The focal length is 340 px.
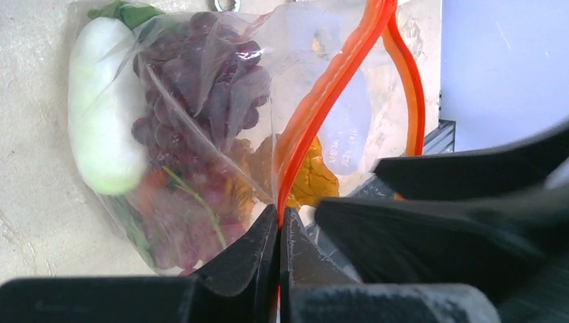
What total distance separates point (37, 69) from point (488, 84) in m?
0.75

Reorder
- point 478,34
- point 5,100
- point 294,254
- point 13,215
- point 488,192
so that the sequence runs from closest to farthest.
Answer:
1. point 294,254
2. point 488,192
3. point 5,100
4. point 13,215
5. point 478,34

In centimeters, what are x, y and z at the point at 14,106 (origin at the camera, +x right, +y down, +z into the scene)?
(-20.1, -4.1, 25.7)

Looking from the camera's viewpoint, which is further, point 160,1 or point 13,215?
point 160,1

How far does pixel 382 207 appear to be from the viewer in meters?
0.14

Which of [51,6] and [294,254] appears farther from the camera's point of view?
[51,6]

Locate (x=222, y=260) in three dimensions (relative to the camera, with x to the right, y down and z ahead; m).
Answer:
(-0.015, 0.025, 0.086)

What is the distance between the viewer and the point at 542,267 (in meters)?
0.11

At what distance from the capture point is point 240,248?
9.5 cm

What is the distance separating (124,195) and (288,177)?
178mm

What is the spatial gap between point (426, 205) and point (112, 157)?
0.706 ft

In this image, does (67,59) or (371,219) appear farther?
(67,59)

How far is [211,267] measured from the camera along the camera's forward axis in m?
0.08

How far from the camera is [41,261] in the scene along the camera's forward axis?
0.964ft

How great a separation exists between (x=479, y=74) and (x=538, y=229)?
27.54 inches

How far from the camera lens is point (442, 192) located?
195mm

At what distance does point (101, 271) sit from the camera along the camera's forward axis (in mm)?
329

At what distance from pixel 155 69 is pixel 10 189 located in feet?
0.51

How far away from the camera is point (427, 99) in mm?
684

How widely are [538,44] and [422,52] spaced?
206 mm

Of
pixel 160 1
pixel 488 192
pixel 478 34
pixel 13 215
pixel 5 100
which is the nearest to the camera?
pixel 488 192

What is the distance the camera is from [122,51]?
0.815ft

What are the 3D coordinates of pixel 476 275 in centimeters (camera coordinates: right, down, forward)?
(7.1, 4.2, 12.1)
